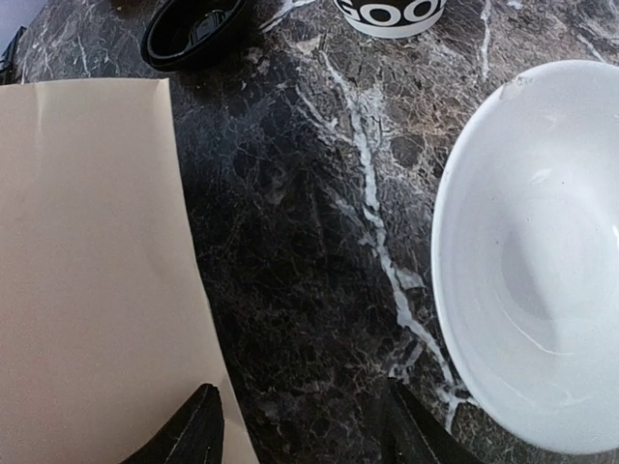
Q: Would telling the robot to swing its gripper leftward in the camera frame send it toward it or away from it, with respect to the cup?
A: away from it
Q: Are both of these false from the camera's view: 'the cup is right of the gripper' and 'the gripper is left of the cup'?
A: no
